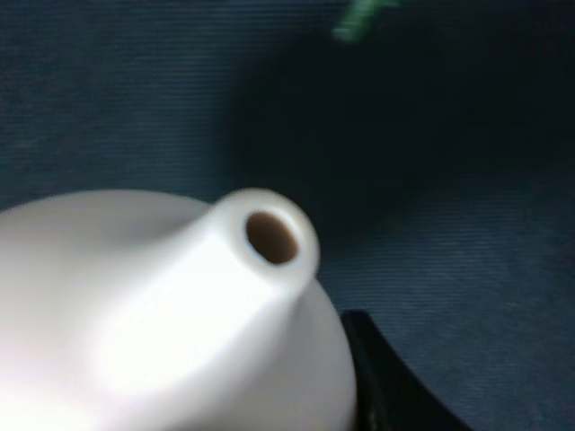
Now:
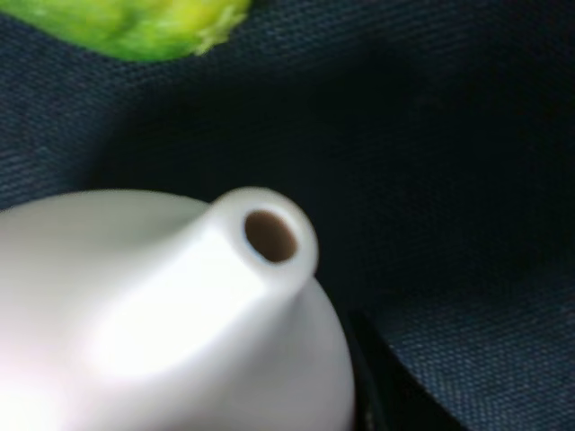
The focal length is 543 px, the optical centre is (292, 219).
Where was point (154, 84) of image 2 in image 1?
out of view
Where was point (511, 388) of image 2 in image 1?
out of view
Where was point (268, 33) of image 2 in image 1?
out of view
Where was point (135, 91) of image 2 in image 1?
out of view
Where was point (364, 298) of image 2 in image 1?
out of view
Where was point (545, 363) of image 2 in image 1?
out of view
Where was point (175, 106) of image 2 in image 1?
out of view
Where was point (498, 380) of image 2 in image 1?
out of view
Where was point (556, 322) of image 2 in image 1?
out of view
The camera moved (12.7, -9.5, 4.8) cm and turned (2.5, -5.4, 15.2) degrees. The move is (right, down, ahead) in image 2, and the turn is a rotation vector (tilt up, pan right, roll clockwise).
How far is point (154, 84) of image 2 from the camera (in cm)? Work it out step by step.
Same point in image 1: out of view, so can't triangulate
Depth ≈ 12.3 cm
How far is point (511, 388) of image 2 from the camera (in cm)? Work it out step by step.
Same point in image 1: out of view, so can't triangulate
Depth ≈ 14.6 cm
